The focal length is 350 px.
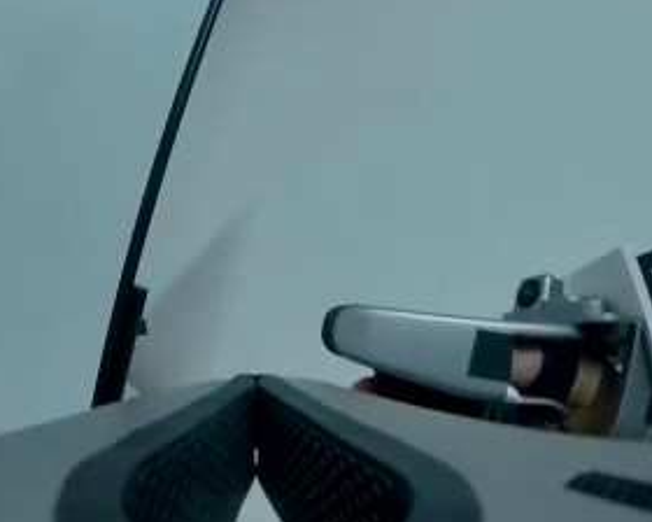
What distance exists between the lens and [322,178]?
84.2cm

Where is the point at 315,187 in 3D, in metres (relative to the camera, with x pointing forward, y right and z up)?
(0.845, -0.023, 0.177)

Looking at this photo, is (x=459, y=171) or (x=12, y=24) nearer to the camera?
(x=12, y=24)

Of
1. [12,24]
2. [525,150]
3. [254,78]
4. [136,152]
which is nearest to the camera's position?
[12,24]

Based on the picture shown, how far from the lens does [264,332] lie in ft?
2.79

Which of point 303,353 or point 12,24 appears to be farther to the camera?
point 303,353

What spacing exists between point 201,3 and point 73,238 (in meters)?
0.38

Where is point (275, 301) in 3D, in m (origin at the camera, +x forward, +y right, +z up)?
(0.848, -0.118, -0.100)

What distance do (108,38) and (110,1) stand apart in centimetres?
5.0

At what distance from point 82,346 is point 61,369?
0.04 meters

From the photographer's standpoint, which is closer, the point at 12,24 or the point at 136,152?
the point at 12,24

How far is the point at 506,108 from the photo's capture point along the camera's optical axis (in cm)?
66.0

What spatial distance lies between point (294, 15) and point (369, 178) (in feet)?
2.17

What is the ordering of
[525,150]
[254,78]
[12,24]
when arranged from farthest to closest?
[254,78] → [525,150] → [12,24]

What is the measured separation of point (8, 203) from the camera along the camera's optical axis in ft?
0.90

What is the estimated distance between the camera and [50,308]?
341mm

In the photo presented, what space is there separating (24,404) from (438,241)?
2.382 ft

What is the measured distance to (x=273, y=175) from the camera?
91.1cm

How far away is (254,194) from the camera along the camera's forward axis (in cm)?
92.7

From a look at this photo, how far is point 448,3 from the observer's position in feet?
2.42

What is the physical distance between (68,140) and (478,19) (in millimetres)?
878

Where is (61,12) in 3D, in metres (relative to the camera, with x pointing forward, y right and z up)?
(0.259, -0.288, 0.275)

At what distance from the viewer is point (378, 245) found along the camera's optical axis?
753 millimetres
